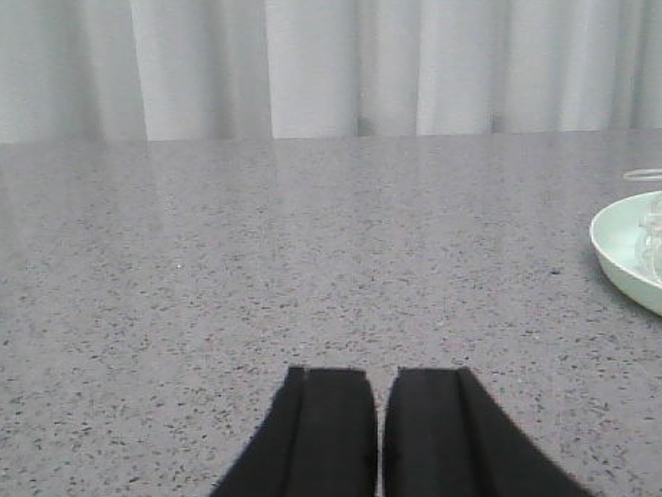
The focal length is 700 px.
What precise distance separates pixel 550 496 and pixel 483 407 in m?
0.02

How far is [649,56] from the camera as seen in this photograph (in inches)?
27.49

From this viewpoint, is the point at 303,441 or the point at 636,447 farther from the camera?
the point at 636,447

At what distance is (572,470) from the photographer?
0.23 metres

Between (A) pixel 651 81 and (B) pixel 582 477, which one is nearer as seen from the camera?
(B) pixel 582 477

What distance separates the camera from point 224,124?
758 mm

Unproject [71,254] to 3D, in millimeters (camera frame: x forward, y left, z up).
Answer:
(449, 159, -4)

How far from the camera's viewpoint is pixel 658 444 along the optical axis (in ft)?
0.78

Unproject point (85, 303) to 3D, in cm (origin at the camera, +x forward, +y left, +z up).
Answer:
(38.0, 12.8, -2.9)

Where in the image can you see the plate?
(636, 273)

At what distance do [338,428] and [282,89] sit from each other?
0.65m

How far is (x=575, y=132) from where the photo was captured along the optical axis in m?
0.69

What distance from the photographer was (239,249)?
442 millimetres

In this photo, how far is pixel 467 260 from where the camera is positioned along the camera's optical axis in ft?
1.32

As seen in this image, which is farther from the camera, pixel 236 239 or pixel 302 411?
pixel 236 239

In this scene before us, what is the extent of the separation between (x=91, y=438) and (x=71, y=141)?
55.7cm

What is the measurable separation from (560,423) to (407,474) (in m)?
0.19

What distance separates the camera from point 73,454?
0.26 meters
